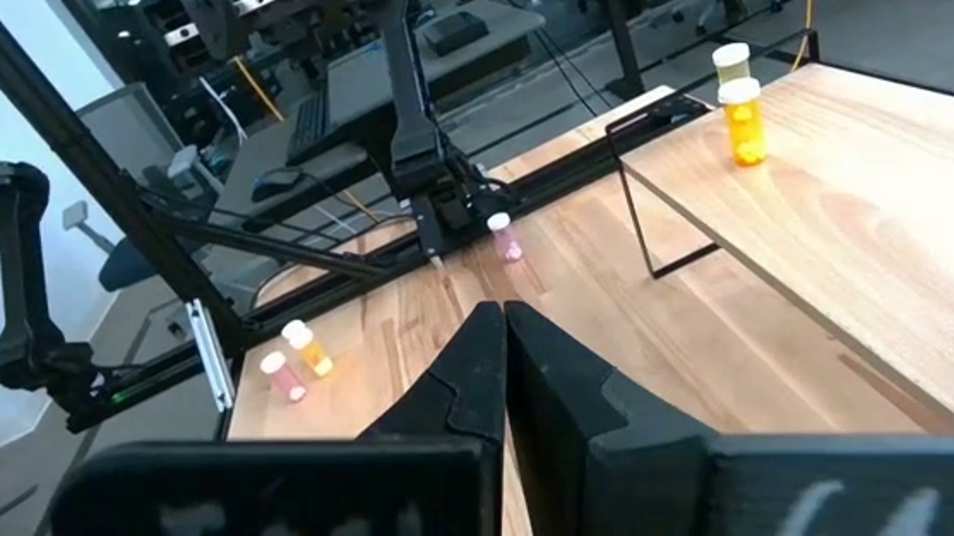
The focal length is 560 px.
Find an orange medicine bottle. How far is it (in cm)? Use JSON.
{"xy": [298, 336], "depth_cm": 65.7}
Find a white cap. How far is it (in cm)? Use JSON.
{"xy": [740, 91], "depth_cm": 40.7}
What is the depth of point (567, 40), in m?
3.761
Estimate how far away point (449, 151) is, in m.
0.726
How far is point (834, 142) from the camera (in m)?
0.401
